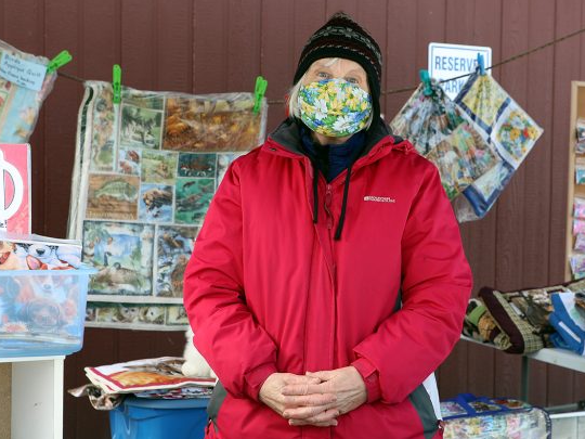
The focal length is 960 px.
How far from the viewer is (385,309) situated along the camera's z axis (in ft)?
6.63

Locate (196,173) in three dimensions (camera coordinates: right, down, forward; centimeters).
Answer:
(-35, -17, 364)

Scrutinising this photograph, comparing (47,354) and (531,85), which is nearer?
(47,354)

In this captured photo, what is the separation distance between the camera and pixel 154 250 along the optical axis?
3.60m

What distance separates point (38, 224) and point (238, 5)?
1324 mm

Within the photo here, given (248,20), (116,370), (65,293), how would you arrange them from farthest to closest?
(248,20) → (116,370) → (65,293)

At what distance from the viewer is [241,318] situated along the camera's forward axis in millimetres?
2015

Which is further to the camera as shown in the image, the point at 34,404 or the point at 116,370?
the point at 116,370

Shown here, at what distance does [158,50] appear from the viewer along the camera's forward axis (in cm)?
435

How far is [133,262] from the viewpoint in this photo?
141 inches

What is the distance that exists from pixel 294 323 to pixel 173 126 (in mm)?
1796

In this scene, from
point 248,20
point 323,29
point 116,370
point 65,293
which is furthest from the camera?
point 248,20

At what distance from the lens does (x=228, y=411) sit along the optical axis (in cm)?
203

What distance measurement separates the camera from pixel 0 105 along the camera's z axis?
10.4ft

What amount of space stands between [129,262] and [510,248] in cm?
225

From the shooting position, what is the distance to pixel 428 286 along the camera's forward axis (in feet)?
6.66

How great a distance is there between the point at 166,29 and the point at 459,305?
269cm

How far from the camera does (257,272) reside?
203cm

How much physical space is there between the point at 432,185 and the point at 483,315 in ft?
6.21

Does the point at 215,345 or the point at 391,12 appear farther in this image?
the point at 391,12

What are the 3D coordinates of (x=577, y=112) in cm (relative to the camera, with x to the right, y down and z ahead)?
(135, -51, 446)

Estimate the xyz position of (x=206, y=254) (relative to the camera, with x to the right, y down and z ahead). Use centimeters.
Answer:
(-18, 7, 208)

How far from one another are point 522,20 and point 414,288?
329 centimetres
